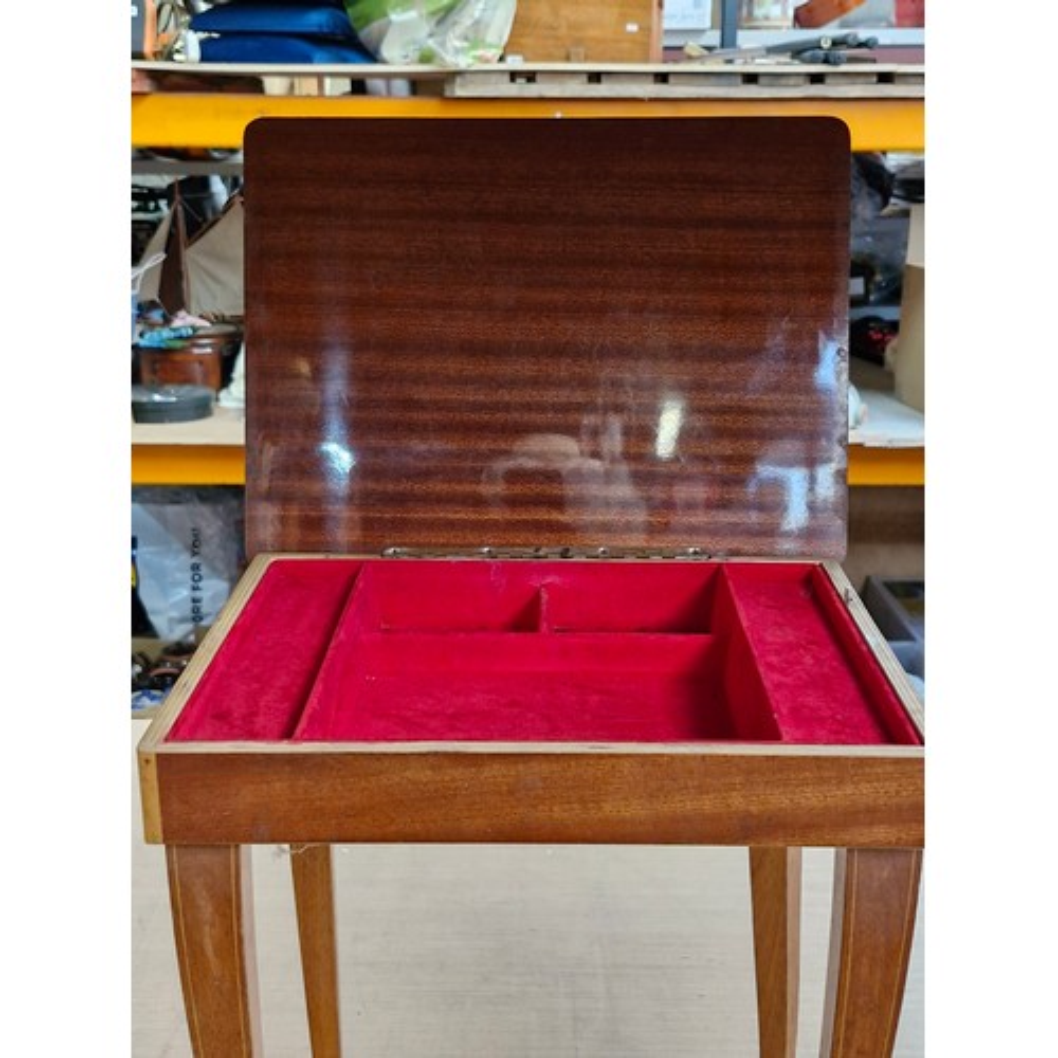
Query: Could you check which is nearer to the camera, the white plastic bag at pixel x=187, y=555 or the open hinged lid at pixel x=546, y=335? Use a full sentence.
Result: Between the open hinged lid at pixel x=546, y=335 and the white plastic bag at pixel x=187, y=555, the nearer to the camera turns out to be the open hinged lid.
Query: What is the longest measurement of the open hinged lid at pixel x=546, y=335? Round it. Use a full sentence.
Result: The length of the open hinged lid at pixel x=546, y=335 is about 0.4 metres.
